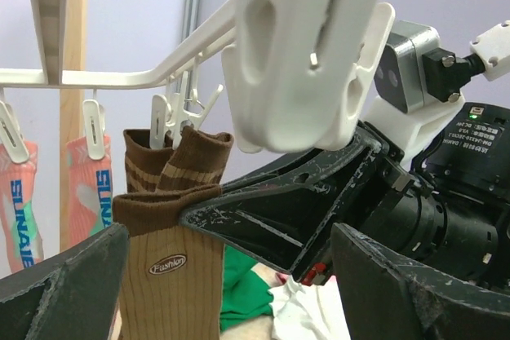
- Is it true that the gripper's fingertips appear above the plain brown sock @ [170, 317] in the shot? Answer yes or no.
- Yes.
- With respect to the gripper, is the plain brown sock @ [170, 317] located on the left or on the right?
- Left.
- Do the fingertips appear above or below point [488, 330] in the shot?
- Above.
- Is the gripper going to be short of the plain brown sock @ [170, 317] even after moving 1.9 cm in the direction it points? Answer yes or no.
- No.
